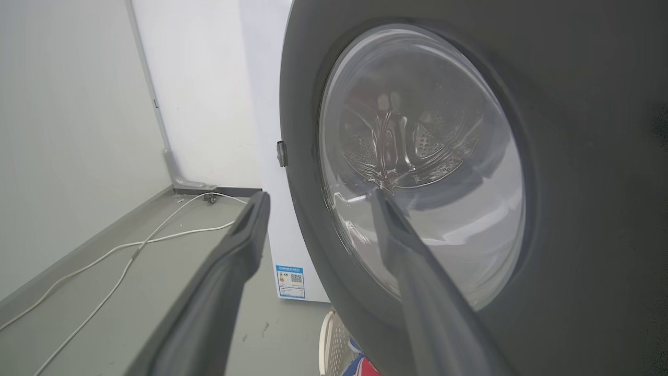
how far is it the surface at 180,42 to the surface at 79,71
36.3 centimetres or so.
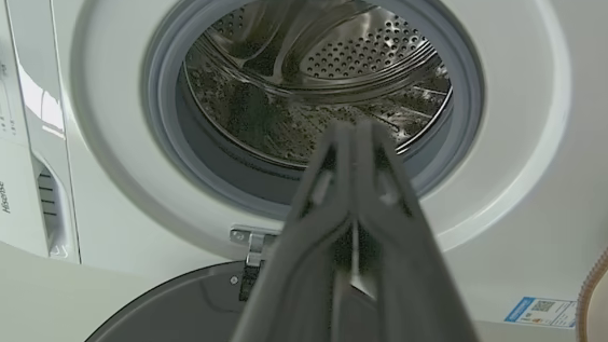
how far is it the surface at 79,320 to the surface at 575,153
131.2 centimetres or so.
